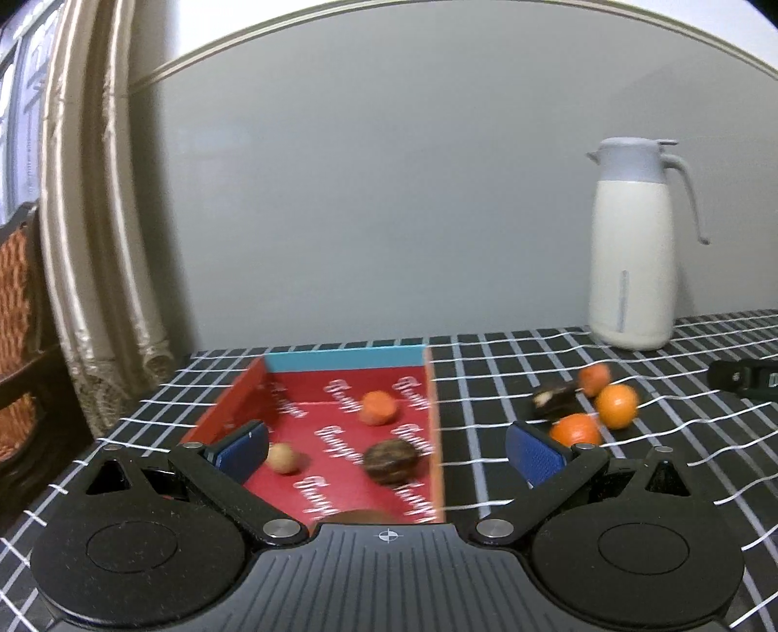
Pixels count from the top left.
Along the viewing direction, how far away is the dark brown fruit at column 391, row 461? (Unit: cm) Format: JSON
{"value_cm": 23}
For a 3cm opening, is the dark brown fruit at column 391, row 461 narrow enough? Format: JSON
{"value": false}
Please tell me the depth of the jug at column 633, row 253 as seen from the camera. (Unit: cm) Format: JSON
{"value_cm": 34}
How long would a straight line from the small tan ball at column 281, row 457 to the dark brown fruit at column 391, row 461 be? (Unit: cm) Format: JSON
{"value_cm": 8}
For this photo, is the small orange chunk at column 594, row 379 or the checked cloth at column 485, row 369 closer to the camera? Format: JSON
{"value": "small orange chunk"}
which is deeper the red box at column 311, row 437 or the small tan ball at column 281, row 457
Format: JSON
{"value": "red box"}
